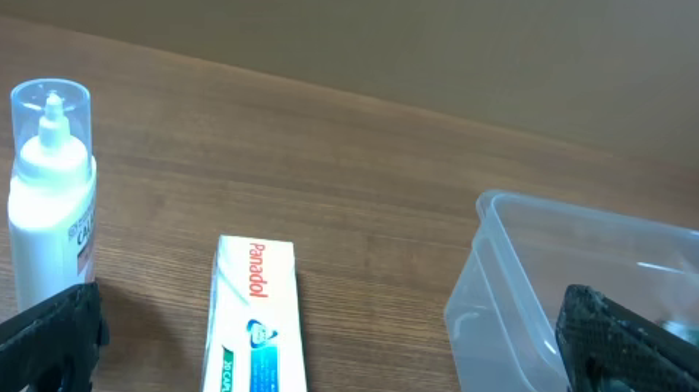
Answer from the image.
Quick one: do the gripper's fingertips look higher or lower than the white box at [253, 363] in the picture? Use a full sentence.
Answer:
The gripper's fingertips are higher in the picture.
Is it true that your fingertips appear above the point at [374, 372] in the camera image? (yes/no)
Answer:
Yes.
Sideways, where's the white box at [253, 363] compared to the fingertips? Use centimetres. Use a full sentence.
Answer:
To be in line with the white box, the fingertips should slide 4.0 centimetres left.
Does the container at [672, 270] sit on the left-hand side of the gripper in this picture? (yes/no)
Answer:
no
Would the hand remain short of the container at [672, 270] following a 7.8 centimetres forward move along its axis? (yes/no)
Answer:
yes
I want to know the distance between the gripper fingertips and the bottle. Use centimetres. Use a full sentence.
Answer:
From the end effector fingertips to the bottle it is 15.7 centimetres.
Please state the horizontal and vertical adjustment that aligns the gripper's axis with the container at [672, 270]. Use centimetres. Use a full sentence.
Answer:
The in-plane displacement from the gripper axis to the container at [672, 270] amounts to 23.6 centimetres right and 15.2 centimetres down.
